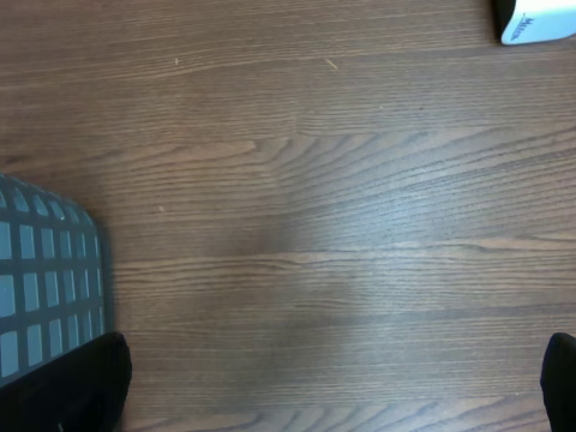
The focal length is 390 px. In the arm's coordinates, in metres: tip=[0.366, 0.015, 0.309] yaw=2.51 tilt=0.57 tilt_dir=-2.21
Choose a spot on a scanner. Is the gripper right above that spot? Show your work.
Scanner: at (545, 18)
Where the gripper would land: (327, 283)
Offset right in the picture ≈ 0.215 m
Offset up in the picture ≈ 0.266 m
Picture right, in the arm's axes = (cos(yaw), sin(yaw)) = (cos(2.51), sin(2.51)) = (-0.807, 0.590)
Picture up, in the arm's axes = (-sin(yaw), cos(yaw)) = (-0.590, -0.807)
Move = offset right × picture right + offset up × picture up = 0.215 × (-0.807, 0.590) + 0.266 × (-0.590, -0.807) = (-0.330, -0.088) m
New position = tip + move = (0.366, 0.015) + (-0.330, -0.088) = (0.036, -0.073) m
Length of the move = √((-0.330)² + (-0.088)²) = 0.342 m
Lined up (within 0.02 m)? 0.342 ≥ 0.02, so no
